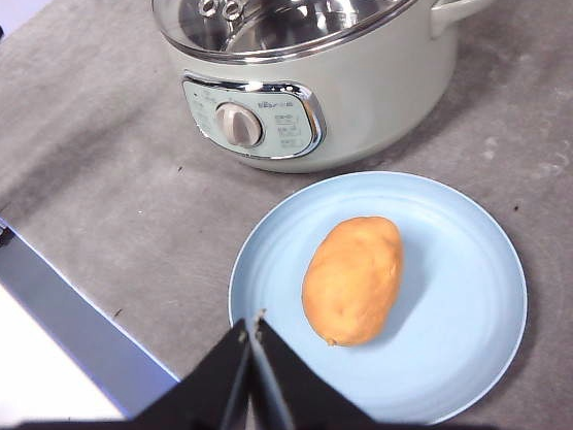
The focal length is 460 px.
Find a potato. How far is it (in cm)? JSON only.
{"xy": [351, 280], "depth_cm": 29.4}
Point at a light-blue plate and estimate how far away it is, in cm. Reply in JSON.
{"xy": [445, 345], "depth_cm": 31.0}
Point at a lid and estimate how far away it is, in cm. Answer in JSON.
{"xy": [282, 33], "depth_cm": 47.3}
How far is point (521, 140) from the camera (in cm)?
38.1
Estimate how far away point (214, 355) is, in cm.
10.4
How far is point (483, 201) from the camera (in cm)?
36.3
